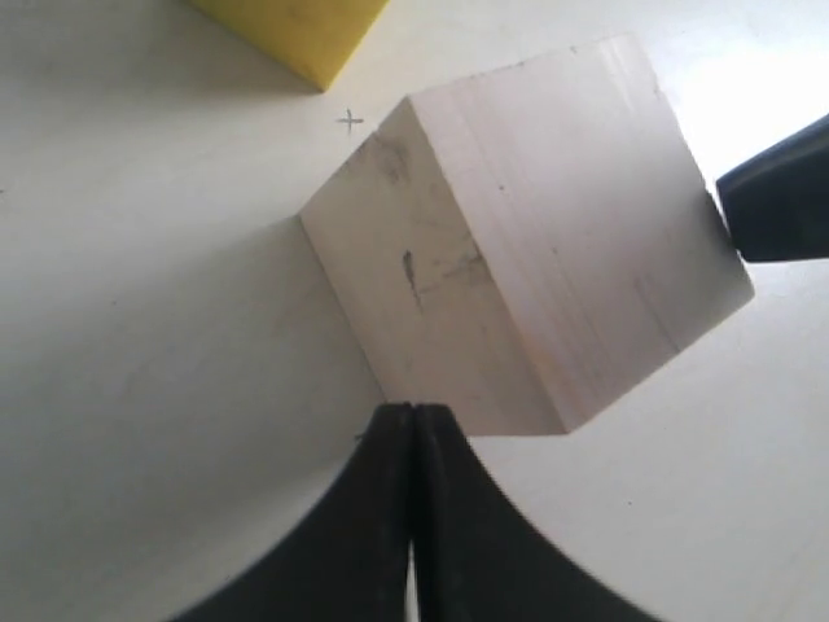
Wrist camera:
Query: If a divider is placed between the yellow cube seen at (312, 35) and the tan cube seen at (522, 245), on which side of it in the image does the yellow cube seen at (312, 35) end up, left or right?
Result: Left.
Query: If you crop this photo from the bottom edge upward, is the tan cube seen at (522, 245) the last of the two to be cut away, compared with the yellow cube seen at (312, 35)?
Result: No.
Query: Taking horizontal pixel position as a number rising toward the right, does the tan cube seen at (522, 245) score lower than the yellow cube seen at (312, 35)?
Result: No.
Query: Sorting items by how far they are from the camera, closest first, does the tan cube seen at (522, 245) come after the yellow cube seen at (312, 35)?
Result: No.
